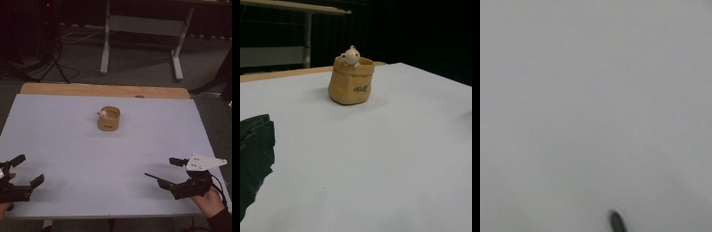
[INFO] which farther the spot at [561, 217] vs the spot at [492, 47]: spot at [492, 47]
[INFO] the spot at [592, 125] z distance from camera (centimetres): 25.2
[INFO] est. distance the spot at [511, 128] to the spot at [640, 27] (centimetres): 11.1
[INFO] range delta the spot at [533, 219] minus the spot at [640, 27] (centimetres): -9.0
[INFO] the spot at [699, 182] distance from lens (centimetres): 23.4
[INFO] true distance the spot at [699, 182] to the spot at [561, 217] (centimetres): 6.8
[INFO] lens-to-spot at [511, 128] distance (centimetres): 24.9
